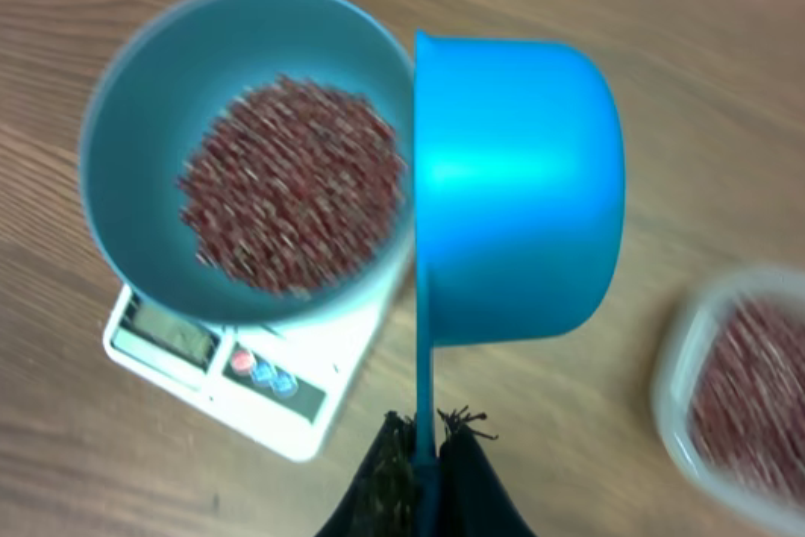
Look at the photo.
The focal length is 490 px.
gripper has to go right for the blue bowl near (223, 41)? True or false?
False.
For alignment with the blue scoop, would you move the gripper left or right?
Right.
The blue bowl near (223, 41) relative to the end effector axis, up/down, as seen from the wrist camera? Use mm.
72 mm up.
Tell me whether the blue scoop is above or below the gripper axis in the wrist view, and how far. Use mm.
46 mm up.
Along the gripper's pointing direction, would the blue bowl near (223, 41) lie beyond a 500 mm advance? True or false?
False.
